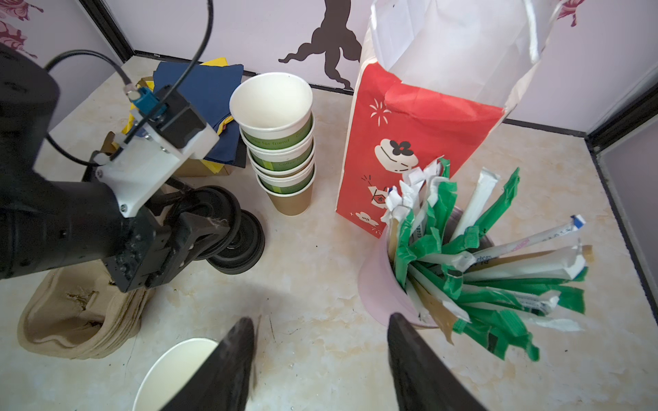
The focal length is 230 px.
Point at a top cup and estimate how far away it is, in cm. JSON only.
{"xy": [270, 101], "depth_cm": 27.3}
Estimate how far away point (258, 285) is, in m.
0.343
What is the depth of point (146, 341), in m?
0.309
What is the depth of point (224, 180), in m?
0.433
